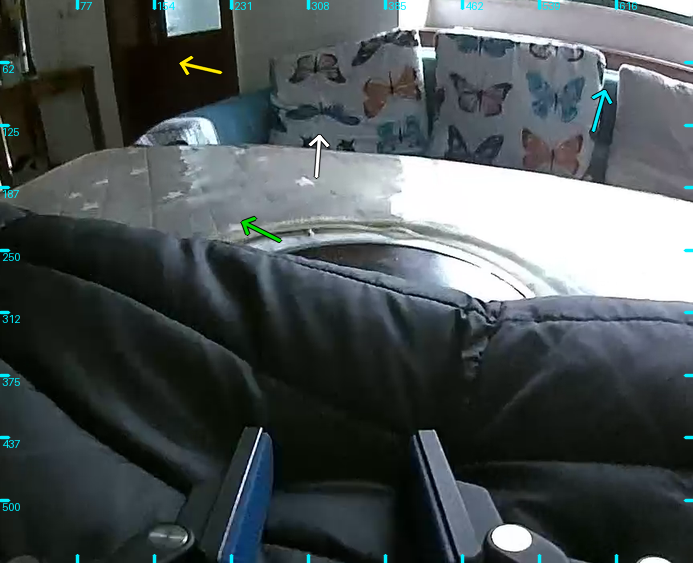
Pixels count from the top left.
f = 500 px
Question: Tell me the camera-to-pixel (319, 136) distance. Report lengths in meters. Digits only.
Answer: 1.57

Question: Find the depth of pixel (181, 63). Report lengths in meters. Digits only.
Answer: 2.05

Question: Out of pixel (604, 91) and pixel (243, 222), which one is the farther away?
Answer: pixel (604, 91)

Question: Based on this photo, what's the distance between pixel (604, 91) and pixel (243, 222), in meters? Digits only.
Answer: 1.37

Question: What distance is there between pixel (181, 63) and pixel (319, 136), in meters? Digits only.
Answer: 0.99

